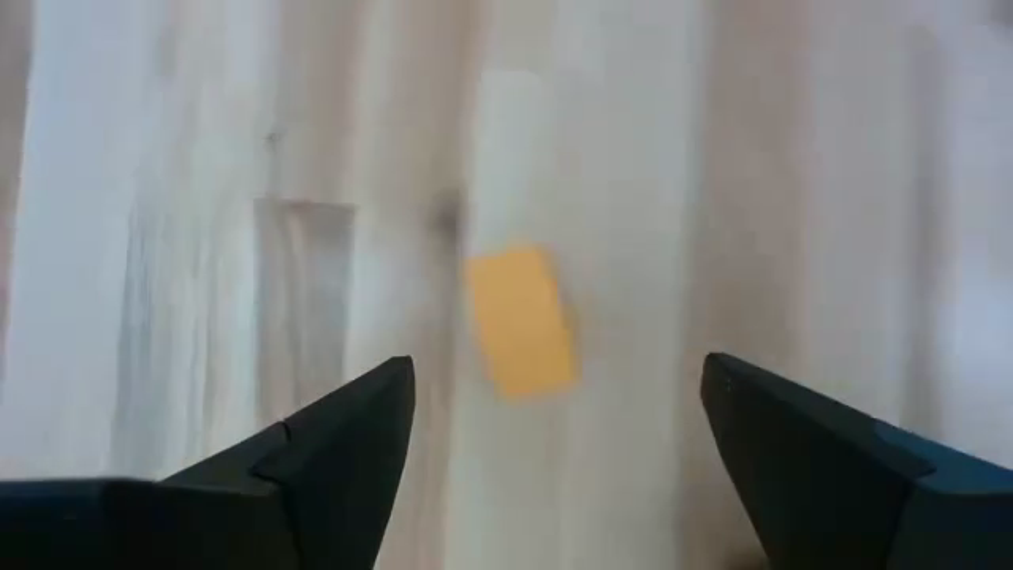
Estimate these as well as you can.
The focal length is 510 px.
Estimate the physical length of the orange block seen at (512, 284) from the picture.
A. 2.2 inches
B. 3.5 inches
A
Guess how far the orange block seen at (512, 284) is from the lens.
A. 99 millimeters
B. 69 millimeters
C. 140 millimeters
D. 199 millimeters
D
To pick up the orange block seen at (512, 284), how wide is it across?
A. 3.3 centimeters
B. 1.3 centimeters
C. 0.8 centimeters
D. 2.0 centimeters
A
